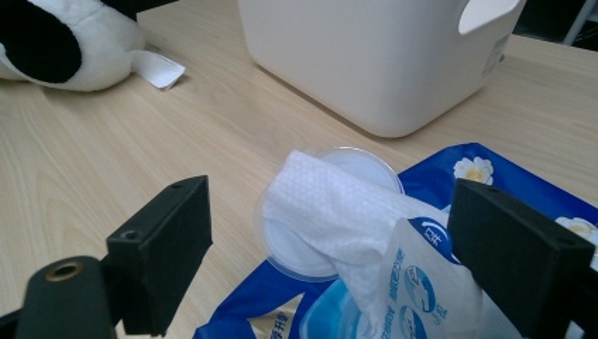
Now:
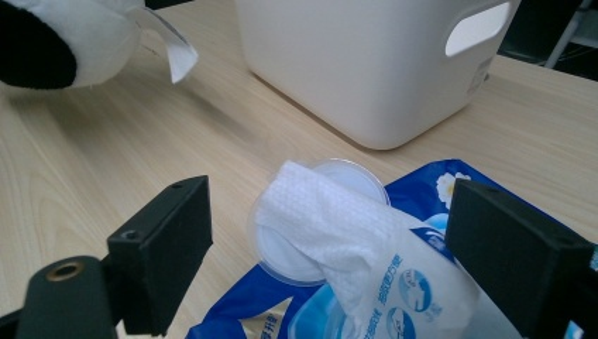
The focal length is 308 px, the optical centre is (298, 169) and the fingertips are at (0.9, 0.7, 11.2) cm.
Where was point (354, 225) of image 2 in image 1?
[366, 216]
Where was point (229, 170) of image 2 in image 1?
[234, 163]
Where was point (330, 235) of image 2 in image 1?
[341, 227]
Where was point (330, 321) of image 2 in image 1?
[344, 318]
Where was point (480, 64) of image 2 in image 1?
[496, 42]
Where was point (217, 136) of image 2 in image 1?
[222, 129]
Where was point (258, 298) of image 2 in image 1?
[268, 295]
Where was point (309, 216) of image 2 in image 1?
[318, 208]
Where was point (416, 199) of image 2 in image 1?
[432, 187]
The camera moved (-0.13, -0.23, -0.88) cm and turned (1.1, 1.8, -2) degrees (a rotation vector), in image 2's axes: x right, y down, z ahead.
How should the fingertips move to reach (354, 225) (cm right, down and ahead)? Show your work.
Same point in image 1: (366, 216)
Lens distortion: small
Without the rotation = (366, 216) rotated by (-1.1, -1.8, 2) degrees = (354, 224)
Disparity in y = 224 - 225 = -1 px, too small to triangulate
Estimated depth: about 14.5 cm
Right of the camera = (x - centre x) * depth / focal length = (354 - 298) * 14.5 / 308 = 2.6 cm
Down from the camera = (y - centre y) * depth / focal length = (225 - 169) * 14.5 / 308 = 2.6 cm
From the fingertips = (right, down, depth) - fingertips = (2.6, 2.6, 14.5) - (0.9, 0.7, 11.2) = (1.7, 1.9, 3.3) cm
Is that point where the fingertips would close? no
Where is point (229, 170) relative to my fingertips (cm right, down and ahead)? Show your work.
Same point in image 1: (234, 163)
Lens distortion: small
Without the rotation = (234, 163) rotated by (-1.1, -1.8, 2) degrees = (224, 166)
Disparity in x = 224 - 229 = -5 px, too small to triangulate
Estimated depth: about 26.8 cm
Right of the camera = (x - centre x) * depth / focal length = (229 - 298) * 26.8 / 308 = -6.0 cm
Down from the camera = (y - centre y) * depth / focal length = (170 - 169) * 26.8 / 308 = 0.1 cm
From the fingertips = (right, down, depth) - fingertips = (-6.0, 0.1, 26.8) - (0.9, 0.7, 11.2) = (-6.9, -0.6, 15.6) cm
Is that point where the fingertips would close? no
